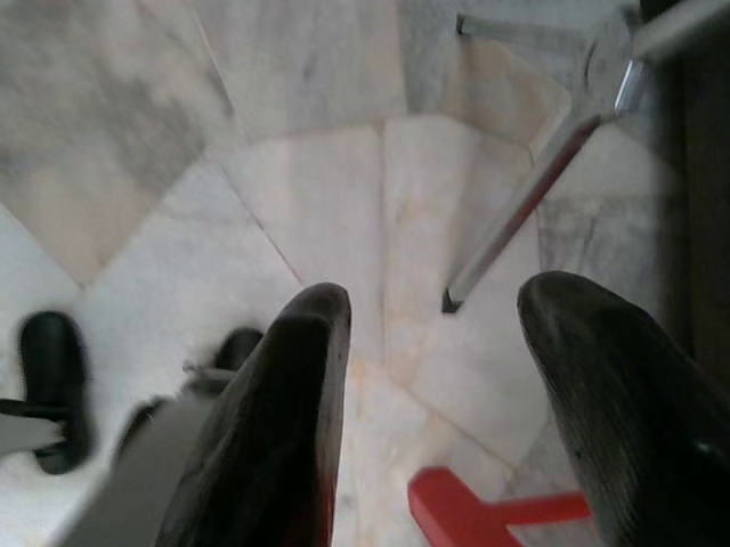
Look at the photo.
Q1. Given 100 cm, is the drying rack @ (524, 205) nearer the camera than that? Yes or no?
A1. yes

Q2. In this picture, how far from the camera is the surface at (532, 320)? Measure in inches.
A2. 3.8 in

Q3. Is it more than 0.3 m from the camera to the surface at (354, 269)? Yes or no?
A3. yes

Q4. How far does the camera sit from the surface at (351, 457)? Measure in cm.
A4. 64.6 cm

